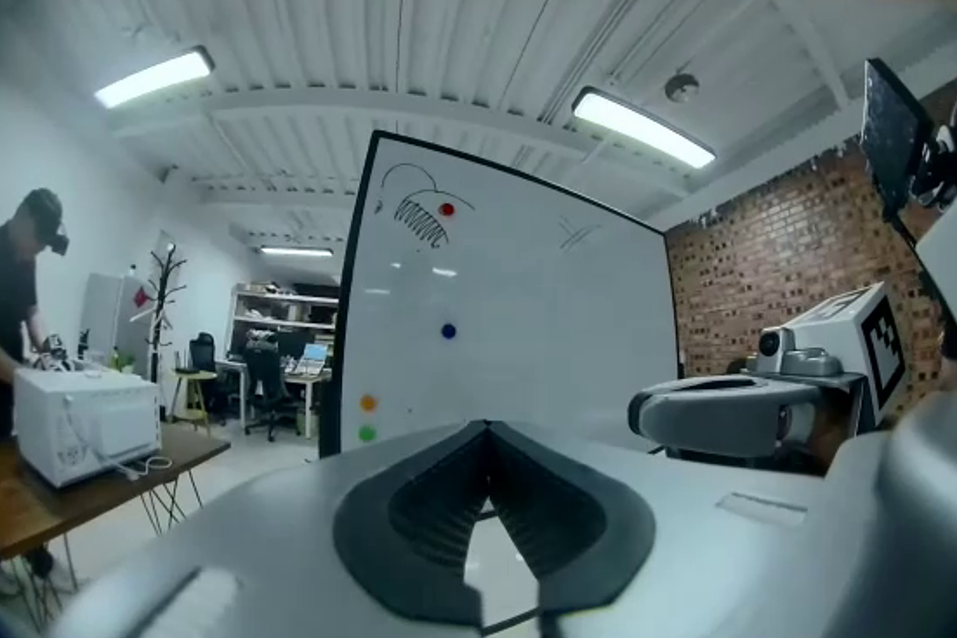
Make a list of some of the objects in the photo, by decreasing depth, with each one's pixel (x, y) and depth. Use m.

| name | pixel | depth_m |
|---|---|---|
| white shelving unit | [250, 308] | 3.295 |
| laptop | [313, 358] | 3.070 |
| black office chair | [263, 360] | 2.331 |
| whiteboard | [473, 287] | 0.590 |

